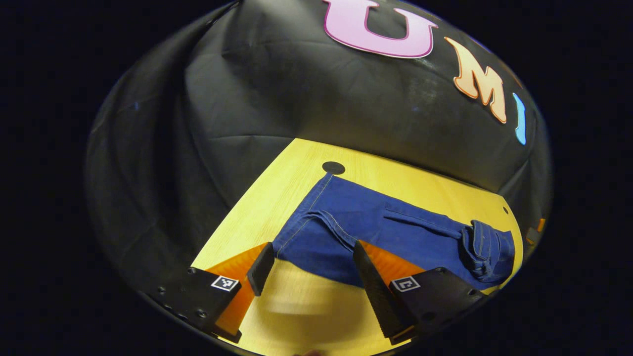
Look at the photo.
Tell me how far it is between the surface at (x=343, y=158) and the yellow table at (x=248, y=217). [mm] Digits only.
301
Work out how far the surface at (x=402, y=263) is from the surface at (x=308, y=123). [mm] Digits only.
440
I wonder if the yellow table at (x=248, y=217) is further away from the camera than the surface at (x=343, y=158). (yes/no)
No.
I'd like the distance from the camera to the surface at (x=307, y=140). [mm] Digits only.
479
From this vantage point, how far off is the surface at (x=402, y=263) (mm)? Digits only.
91
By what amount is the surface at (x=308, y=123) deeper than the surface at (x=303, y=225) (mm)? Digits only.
220
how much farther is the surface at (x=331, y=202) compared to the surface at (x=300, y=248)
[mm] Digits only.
80
